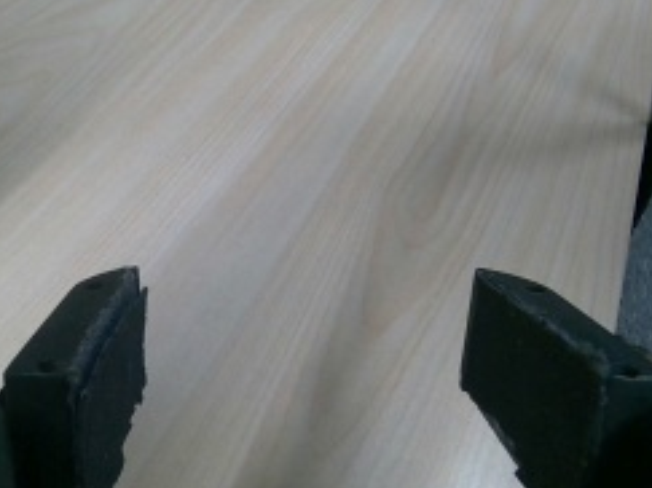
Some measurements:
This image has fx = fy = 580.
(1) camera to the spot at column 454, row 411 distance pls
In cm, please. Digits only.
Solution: 16.8
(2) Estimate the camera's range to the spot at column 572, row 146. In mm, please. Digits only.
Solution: 251
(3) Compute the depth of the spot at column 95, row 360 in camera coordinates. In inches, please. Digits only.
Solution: 2.9
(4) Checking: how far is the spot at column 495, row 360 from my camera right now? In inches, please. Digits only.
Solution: 3.9
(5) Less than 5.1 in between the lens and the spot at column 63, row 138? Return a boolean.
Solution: False
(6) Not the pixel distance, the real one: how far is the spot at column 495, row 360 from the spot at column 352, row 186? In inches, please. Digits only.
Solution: 5.0
